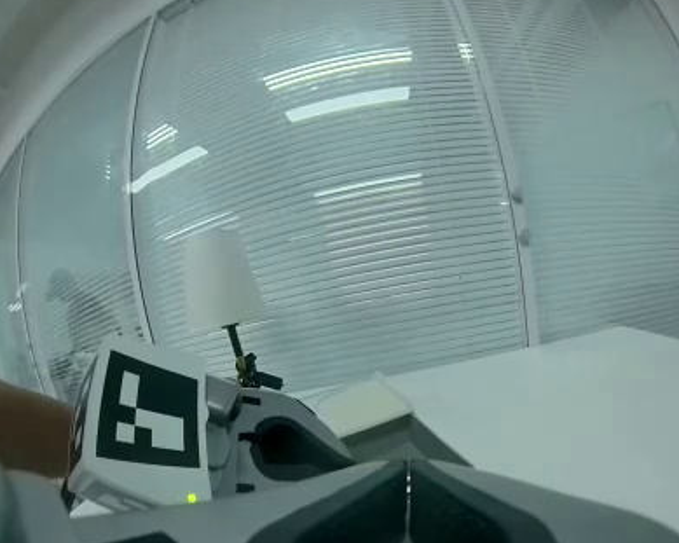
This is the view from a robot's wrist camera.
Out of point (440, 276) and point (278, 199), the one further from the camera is point (278, 199).
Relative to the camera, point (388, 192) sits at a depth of 65.0 cm.
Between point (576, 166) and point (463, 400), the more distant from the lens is point (576, 166).
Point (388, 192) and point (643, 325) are 86.8 cm apart.
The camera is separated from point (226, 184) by 74.5 cm.
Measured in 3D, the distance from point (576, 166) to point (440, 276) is 50.8 cm.
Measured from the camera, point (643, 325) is 45.6 cm away.
